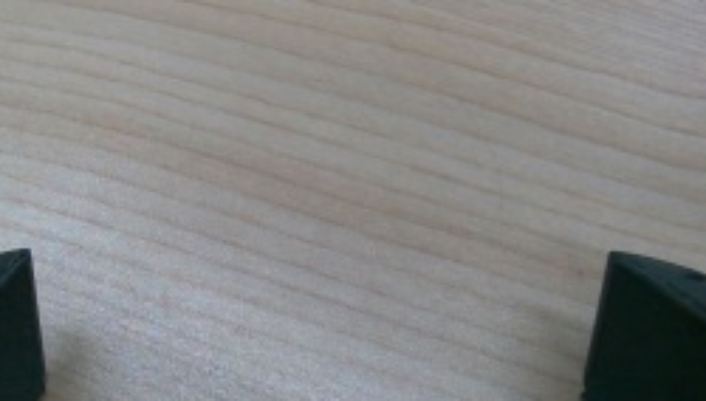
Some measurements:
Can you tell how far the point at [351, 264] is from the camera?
about 0.106 m
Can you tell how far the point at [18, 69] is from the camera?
about 0.119 m
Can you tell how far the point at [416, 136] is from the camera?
about 0.122 m
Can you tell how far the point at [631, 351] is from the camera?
about 0.081 m
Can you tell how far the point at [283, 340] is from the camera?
about 0.098 m
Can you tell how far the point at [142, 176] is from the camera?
about 0.110 m
